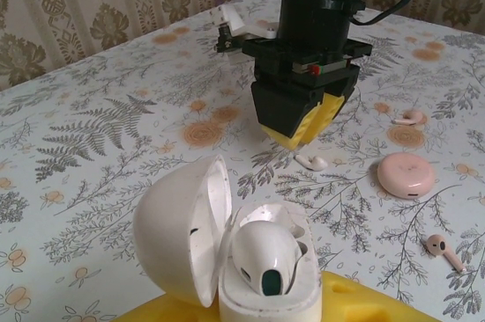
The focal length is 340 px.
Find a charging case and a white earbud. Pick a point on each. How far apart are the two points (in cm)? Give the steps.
Charging case: pixel (187, 223), depth ≈ 6.7 cm
White earbud: pixel (265, 249), depth ≈ 6.6 cm
Gap in the image plane ≈ 1.6 cm
Depth gap = 6.7 - 6.6 = 0.1 cm
Straight-line distance = √(gap in the image plane² + depth gap²) = √(1.6² + 0.1²) = 1.6 cm
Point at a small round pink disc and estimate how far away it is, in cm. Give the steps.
Position in the image: (406, 176)
Edge pixels: (378, 175), (434, 175)
Apparent span = 434 - 378 = 56 px
Real span ≈ 4.7 cm
Depth = focal length × real span / apparent span = 340 × 4.7 / 56 = 28.5 cm
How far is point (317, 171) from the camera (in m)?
0.331
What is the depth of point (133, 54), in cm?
51.8
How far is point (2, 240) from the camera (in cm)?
27.3
